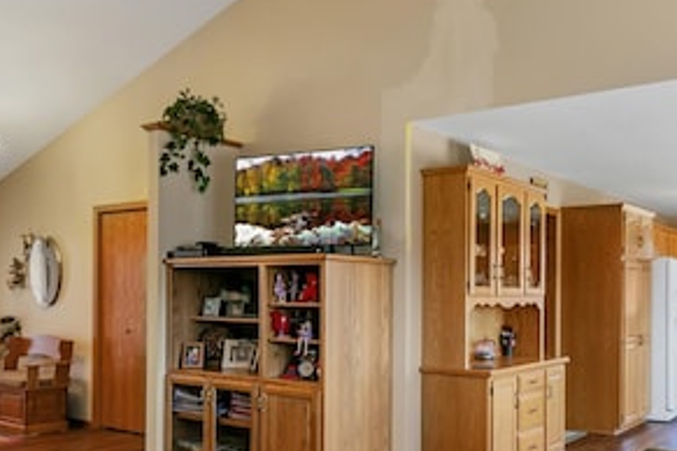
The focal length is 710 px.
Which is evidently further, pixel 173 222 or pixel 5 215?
pixel 5 215

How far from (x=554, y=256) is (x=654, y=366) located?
216 cm

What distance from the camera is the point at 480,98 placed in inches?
174

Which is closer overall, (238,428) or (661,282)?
(238,428)

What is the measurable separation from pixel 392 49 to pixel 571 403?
370 centimetres

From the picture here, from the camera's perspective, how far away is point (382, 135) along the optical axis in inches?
195

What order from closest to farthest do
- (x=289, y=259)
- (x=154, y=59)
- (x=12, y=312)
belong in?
(x=289, y=259), (x=154, y=59), (x=12, y=312)

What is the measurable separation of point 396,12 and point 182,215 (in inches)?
83.6

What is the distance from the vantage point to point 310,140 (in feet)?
17.7

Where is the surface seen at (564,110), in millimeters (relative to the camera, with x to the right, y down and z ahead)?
(1369, -685, 4240)

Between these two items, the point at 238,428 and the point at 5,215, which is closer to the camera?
the point at 238,428

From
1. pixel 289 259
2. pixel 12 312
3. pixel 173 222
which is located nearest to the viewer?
pixel 289 259

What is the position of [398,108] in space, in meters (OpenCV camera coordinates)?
(0.43, -0.77, 4.87)

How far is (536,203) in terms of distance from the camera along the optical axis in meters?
5.34

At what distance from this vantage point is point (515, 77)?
14.0 feet

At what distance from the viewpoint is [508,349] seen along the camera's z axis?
5.40m

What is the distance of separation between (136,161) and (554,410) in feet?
14.2

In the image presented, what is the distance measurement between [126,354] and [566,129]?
453 centimetres

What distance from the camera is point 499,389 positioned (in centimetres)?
450

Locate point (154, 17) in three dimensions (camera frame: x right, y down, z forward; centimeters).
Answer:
(-139, -160, 611)

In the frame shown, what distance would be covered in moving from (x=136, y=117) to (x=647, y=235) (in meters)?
5.00

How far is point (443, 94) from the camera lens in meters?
4.62

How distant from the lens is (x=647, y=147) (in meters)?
5.07
